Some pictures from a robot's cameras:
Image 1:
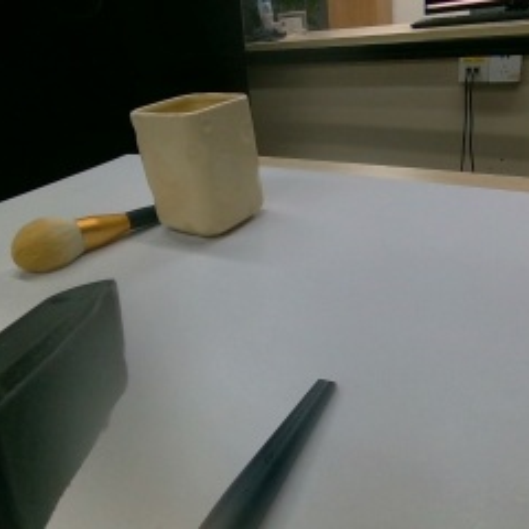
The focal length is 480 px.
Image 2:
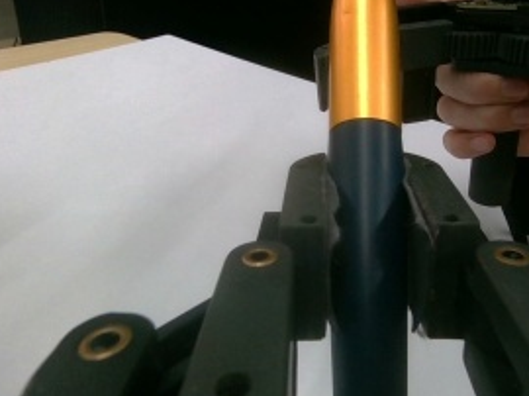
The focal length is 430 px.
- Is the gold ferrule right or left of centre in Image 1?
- Left
